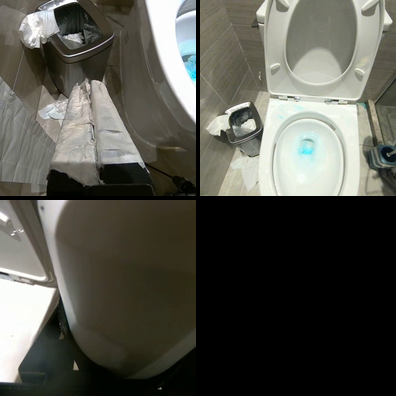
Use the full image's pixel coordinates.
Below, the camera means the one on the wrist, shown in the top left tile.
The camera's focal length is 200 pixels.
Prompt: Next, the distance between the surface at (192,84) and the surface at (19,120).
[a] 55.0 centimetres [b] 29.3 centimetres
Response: [b]

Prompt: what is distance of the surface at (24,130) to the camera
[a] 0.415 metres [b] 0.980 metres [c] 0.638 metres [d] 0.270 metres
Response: [d]

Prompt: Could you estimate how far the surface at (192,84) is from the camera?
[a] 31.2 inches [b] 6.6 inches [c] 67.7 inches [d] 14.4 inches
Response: [d]

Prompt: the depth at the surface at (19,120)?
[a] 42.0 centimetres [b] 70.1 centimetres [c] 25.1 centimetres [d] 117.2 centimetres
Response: [c]

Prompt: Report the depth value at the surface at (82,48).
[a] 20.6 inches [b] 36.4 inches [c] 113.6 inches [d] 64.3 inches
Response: [a]

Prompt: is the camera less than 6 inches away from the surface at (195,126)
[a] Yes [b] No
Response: [b]

